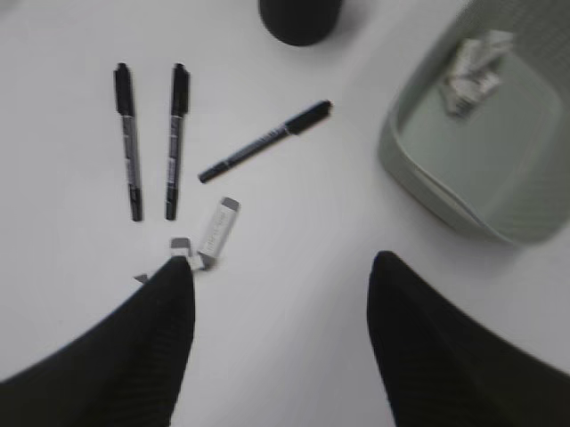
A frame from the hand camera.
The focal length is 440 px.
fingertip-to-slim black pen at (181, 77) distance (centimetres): 31.5
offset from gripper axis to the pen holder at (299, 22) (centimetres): right by 2.1, then up by 5.4
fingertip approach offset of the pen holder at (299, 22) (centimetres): 30.7
